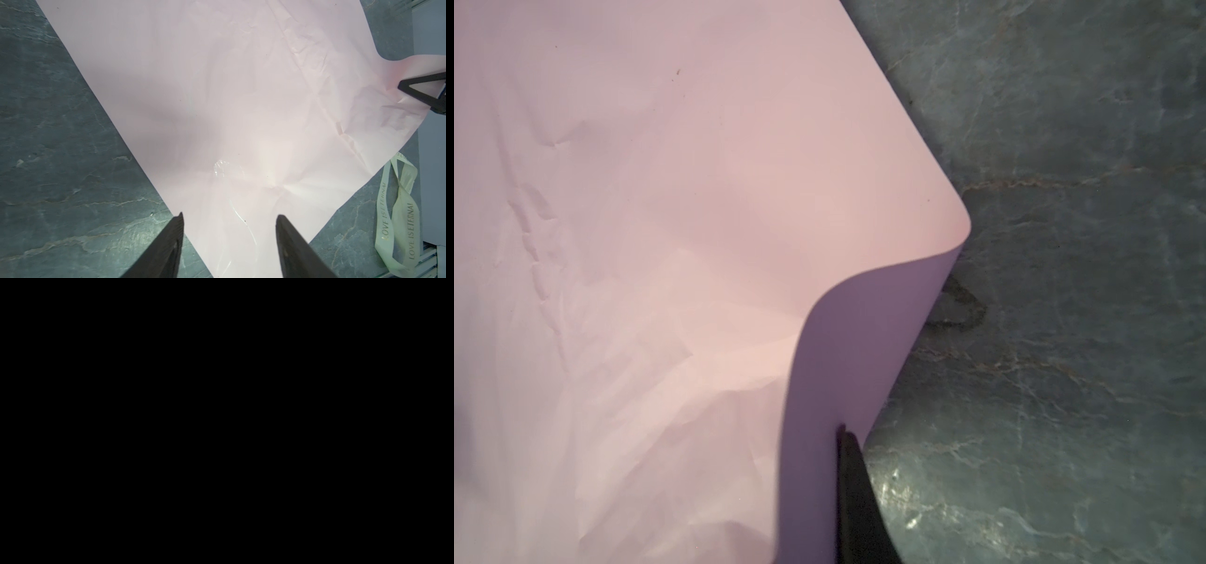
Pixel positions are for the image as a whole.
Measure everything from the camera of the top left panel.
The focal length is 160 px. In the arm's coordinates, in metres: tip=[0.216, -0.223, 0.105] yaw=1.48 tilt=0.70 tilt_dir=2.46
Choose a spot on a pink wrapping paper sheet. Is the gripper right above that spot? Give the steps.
Pink wrapping paper sheet: pixel (229, 96)
Where the gripper would land: (189, 192)
Gap right in the image ≈ 0.049 m
Gap up in the image ≈ 0.109 m
Image right, in the arm's axes = (cos(yaw), sin(yaw)) = (cos(1.48), sin(1.48)) = (0.091, 0.996)
Image up, in the arm's axes = (-sin(yaw), cos(yaw)) = (-0.996, 0.091)
Move = gap right × image right + gap up × image up = 0.049 × (0.091, 0.996) + 0.109 × (-0.996, 0.091) = (-0.104, 0.059) m
New position = tip + move = (0.216, -0.223) + (-0.104, 0.059) = (0.112, -0.164) m
Distance to move = √((-0.104)² + 0.059²) = 0.120 m
Lined up (within 0.02 m)? 0.120 ≥ 0.02, so no
